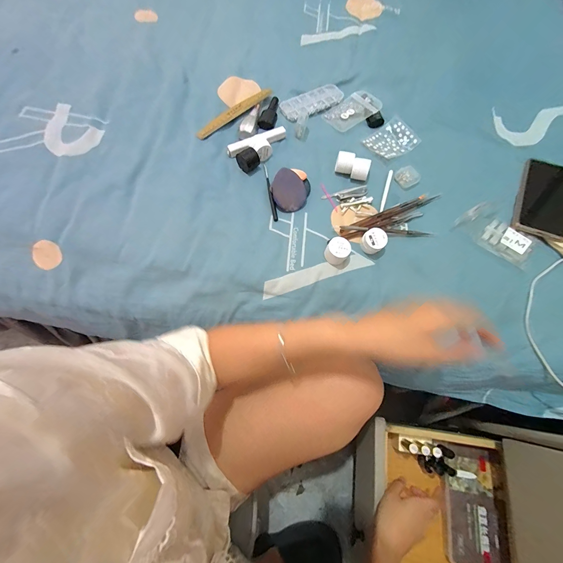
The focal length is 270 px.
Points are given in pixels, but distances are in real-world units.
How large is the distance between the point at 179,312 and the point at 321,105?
0.471 m

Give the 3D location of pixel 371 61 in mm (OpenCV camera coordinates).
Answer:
(193, -472, 582)

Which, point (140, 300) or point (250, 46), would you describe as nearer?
point (140, 300)

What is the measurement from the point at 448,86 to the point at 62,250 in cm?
77.6

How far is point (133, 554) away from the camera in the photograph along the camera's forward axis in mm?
199

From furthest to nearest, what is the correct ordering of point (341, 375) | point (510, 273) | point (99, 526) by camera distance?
point (510, 273), point (341, 375), point (99, 526)

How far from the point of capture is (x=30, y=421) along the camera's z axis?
15.0cm

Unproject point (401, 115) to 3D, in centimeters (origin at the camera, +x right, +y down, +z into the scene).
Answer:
(23.1, -32.0, 52.5)

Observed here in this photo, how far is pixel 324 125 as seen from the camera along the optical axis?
524 millimetres

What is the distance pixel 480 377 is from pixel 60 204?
0.711 meters

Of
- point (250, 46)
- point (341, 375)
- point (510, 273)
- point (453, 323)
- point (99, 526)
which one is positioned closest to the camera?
point (99, 526)

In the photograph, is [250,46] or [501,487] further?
[250,46]

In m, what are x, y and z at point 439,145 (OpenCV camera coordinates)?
(0.294, -0.253, 0.506)

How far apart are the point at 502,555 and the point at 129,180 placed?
916mm

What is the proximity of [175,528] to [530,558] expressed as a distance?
21.20 inches

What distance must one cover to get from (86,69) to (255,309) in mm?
595

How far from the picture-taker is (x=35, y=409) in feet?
0.506

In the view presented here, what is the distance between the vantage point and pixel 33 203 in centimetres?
43.8

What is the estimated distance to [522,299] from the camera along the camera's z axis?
0.400 meters

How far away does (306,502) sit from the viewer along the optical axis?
674 mm

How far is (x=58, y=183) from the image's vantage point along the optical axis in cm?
44.8

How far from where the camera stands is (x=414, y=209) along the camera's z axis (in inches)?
17.89
